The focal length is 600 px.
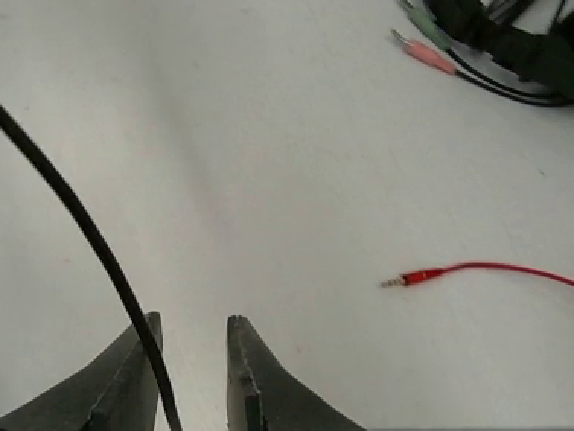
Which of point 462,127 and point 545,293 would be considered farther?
point 462,127

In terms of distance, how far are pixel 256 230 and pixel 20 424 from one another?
262 millimetres

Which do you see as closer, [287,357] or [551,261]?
[287,357]

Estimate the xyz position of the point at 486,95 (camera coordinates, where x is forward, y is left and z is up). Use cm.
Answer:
(40.2, -12.5, 7.6)

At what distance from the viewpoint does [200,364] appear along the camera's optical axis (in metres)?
0.30

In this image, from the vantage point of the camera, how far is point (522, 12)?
38.7 cm

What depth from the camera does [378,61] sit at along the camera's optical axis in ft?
1.30

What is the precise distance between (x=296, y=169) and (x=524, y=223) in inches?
5.49

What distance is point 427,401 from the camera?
31.8 centimetres

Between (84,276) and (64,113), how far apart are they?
0.329ft

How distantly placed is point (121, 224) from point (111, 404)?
245 mm

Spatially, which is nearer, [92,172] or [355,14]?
[92,172]

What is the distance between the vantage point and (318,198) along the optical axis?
0.35 m

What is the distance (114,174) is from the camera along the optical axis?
0.33 metres

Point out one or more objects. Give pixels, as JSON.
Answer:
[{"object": "cable", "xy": [60, 186]}]

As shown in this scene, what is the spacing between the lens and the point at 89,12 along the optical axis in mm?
370

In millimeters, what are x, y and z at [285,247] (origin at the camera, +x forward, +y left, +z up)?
(335, 1, -18)

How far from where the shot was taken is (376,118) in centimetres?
37.9
